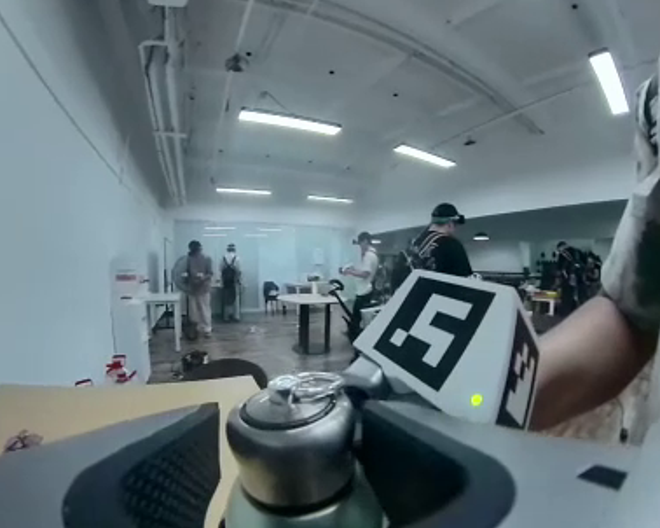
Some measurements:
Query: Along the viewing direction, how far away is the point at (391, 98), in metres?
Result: 3.619 metres
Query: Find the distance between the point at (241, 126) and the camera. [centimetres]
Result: 419.0 centimetres
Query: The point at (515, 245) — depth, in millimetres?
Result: 4954 millimetres
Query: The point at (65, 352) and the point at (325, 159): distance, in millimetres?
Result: 5743 millimetres
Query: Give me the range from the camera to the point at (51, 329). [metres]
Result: 0.943 metres
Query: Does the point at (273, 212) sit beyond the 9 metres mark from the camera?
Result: No
